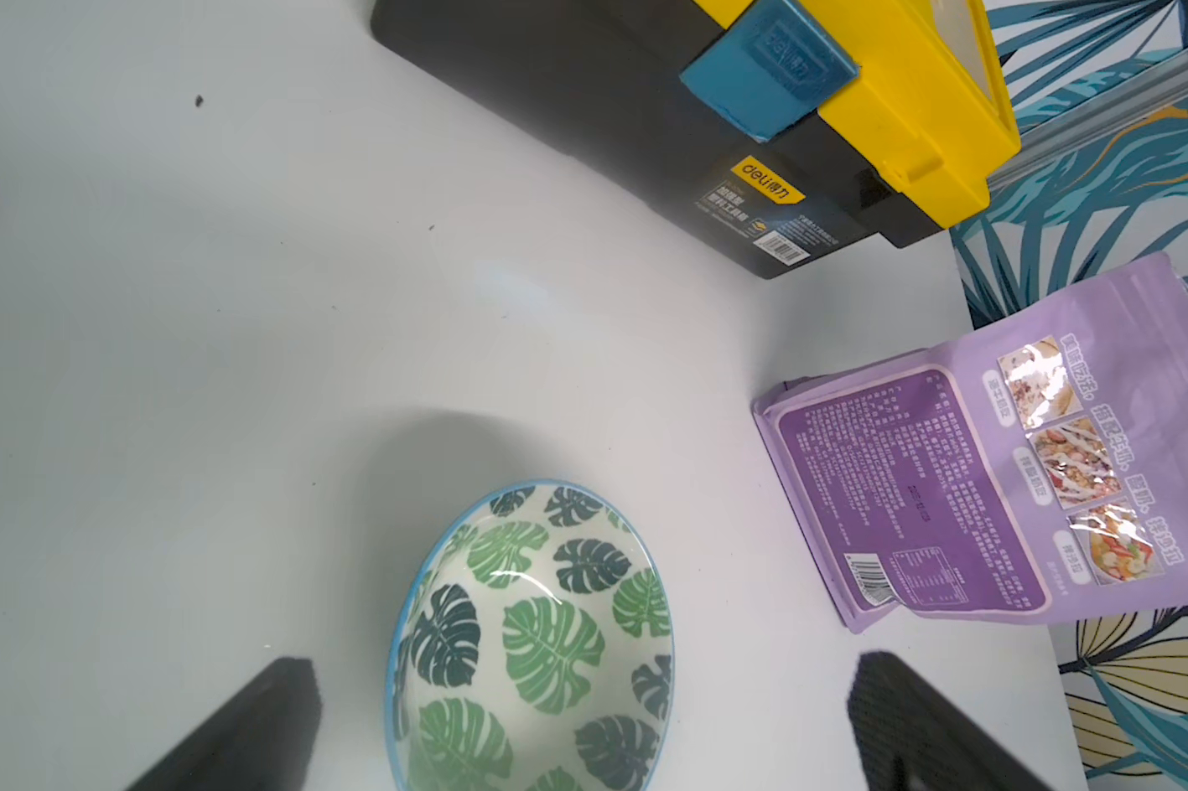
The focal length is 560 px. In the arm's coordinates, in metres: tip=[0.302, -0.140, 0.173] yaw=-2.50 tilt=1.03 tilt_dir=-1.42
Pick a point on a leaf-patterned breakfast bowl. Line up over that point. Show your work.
Leaf-patterned breakfast bowl: at (529, 665)
Where the gripper would land: (322, 635)
Gap right in the image: about 0.085 m
Gap up in the image: about -0.013 m
Image right, in the arm's axes = (cos(yaw), sin(yaw)) = (cos(-2.50), sin(-2.50)) = (-0.801, -0.598)
Image up, in the arm's axes = (-sin(yaw), cos(yaw)) = (0.598, -0.801)
Move = gap right * image right + gap up * image up = 0.085 * (-0.801, -0.598) + (-0.013) * (0.598, -0.801) = (-0.076, -0.040) m
Target = tip + move = (0.302, -0.140) + (-0.076, -0.040) = (0.226, -0.180) m
Distance to move = sqrt((-0.076)^2 + (-0.040)^2) = 0.086 m
Lined up before moving (within 0.02 m)? 0.086 >= 0.02, so no
